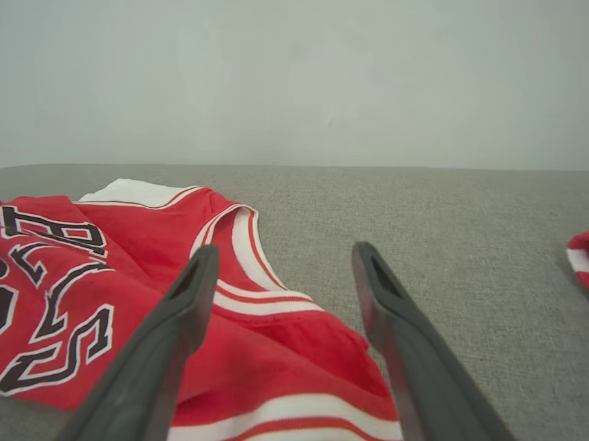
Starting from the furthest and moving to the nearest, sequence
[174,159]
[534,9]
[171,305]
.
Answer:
[174,159]
[534,9]
[171,305]

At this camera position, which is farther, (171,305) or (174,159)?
(174,159)

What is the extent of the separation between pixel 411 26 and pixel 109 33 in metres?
0.45

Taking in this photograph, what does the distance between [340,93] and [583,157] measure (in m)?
0.35

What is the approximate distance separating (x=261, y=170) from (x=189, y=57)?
0.26 meters

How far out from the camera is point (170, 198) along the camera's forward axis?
12.16 inches

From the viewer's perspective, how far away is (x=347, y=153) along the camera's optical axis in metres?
0.53

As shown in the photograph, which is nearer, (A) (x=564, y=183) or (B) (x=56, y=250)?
(B) (x=56, y=250)

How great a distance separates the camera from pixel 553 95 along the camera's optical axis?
41.8cm

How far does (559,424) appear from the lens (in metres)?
0.14

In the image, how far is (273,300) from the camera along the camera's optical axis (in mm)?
191

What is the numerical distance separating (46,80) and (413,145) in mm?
644

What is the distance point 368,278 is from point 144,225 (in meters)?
0.22

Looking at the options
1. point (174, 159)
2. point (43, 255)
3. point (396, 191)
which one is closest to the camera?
point (43, 255)

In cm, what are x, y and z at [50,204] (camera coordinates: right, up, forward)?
(-17.6, 1.2, 23.8)

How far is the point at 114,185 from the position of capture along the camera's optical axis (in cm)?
35.5

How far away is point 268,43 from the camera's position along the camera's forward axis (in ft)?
1.53

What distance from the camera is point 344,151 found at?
53.2 cm

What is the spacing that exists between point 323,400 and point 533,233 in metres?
0.21

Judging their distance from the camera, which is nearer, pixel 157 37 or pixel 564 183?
pixel 564 183

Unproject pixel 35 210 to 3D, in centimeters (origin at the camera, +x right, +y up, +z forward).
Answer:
(-17.9, 0.7, 22.7)

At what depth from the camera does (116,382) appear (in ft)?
0.20

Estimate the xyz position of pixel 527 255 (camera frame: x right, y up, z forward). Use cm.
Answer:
(15.9, -2.4, 22.5)
